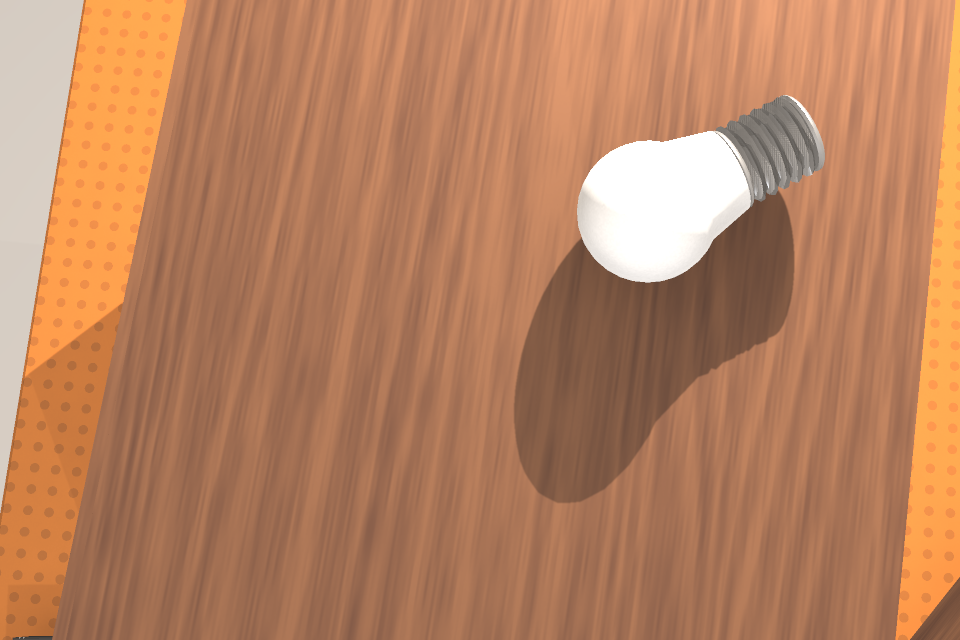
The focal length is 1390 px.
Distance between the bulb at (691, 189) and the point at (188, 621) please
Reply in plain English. Measured point to point, the bulb at (691, 189) and the point at (188, 621) are 7.6 inches apart.
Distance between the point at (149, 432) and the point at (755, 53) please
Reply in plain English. Measured point to point, the point at (149, 432) and the point at (755, 53) are 8.8 inches apart.
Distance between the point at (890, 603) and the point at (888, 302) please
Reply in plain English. Measured point to point, the point at (890, 603) and the point at (888, 302) are 3.6 inches apart.
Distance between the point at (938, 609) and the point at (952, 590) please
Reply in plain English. Measured point to point, the point at (938, 609) and the point at (952, 590) are 0.5 inches apart.
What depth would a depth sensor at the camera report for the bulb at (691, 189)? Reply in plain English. The bulb at (691, 189) is at a depth of 15.6 inches.
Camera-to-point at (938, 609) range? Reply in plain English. The camera is separated from the point at (938, 609) by 27.8 inches.
